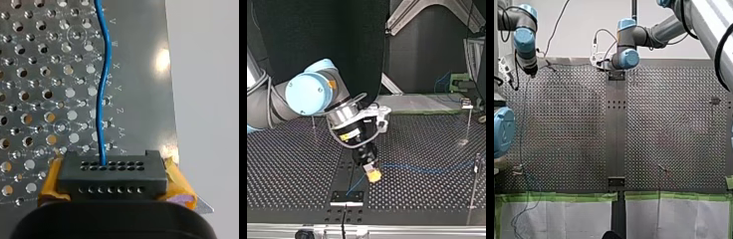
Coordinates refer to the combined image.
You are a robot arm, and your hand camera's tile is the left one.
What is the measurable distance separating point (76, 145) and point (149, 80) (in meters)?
0.09

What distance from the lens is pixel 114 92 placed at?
26.9 centimetres

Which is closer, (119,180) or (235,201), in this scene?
(119,180)

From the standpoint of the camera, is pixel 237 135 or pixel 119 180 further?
pixel 237 135

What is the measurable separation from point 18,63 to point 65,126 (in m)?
0.07

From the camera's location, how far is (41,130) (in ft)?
0.85

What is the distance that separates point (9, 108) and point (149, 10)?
0.15 metres

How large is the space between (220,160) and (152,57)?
0.12m

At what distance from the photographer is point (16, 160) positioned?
0.25 metres

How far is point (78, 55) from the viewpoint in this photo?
0.876 feet

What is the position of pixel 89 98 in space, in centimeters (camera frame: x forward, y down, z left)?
(26.5, -1.8, 2.6)

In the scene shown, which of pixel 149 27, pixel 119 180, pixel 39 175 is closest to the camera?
pixel 119 180

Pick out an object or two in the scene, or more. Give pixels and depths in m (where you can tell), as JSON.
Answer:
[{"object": "black connector", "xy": [114, 174], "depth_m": 0.110}, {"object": "blue cable", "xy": [101, 89]}]

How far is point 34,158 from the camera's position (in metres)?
0.26

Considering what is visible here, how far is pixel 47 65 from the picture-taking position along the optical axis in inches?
10.34

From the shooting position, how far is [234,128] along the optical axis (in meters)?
0.29

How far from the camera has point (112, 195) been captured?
0.11 m

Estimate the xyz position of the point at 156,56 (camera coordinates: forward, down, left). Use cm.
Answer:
(27.5, -5.7, -3.3)
